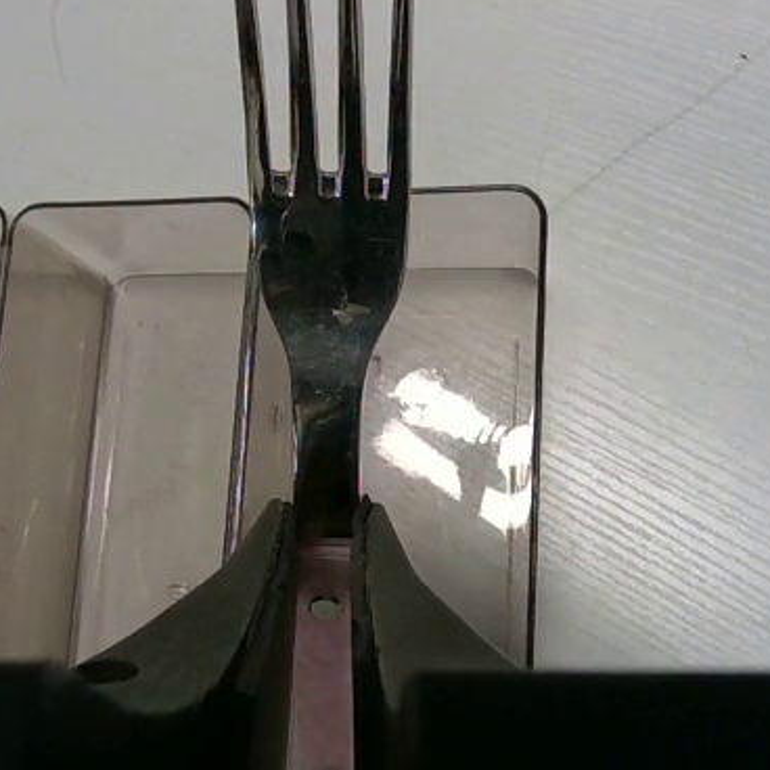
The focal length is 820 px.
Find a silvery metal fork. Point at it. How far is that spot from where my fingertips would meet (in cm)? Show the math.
Where the fingertips would meet: pixel (329, 522), depth ≈ 14.9 cm
Silvery metal fork: pixel (329, 229), depth ≈ 12.6 cm
Ahead = object depth - fingertip depth = 12.6 - 14.9 = -2.3 cm
Right of the fingertips ≈ 0.1 cm
Down from the fingertips ≈ -4.8 cm
Straight-line distance = sqrt(ahead^2 + right^2 + down^2) = sqrt((-2.3)^2 + 0.1^2 + (-4.8)^2) = 5.3 cm
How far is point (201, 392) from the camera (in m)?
0.282
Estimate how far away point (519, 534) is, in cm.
25.3
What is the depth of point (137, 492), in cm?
28.1
